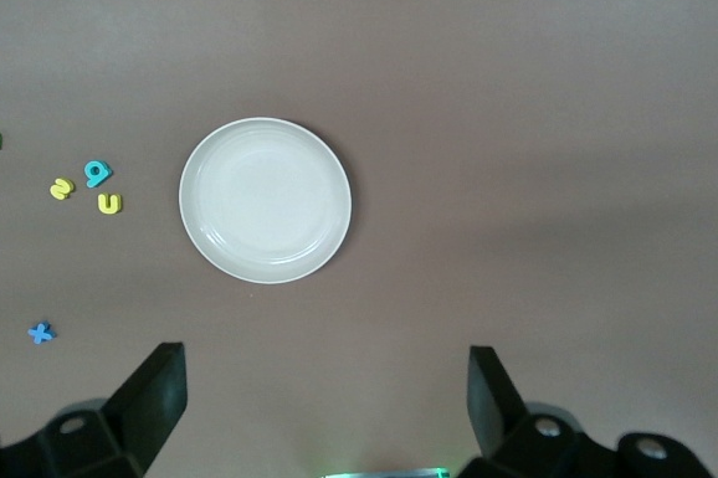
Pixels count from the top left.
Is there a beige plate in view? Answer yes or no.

yes

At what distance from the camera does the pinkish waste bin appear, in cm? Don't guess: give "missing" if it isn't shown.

missing

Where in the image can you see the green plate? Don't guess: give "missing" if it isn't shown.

missing

